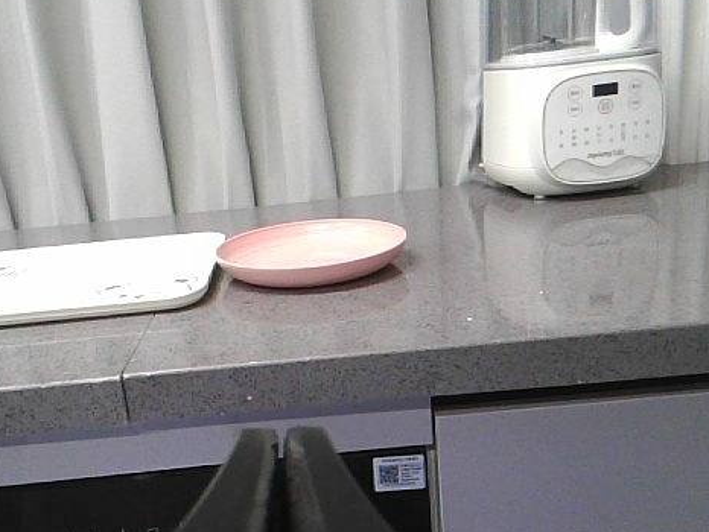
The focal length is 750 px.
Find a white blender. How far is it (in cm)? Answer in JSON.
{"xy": [572, 76], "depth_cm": 89.9}
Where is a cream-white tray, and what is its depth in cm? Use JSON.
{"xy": [116, 289], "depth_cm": 76.6}
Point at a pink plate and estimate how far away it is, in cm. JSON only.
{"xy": [332, 250], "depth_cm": 81.7}
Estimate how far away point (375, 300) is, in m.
0.66
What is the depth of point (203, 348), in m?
0.59
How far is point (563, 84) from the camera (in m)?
0.90
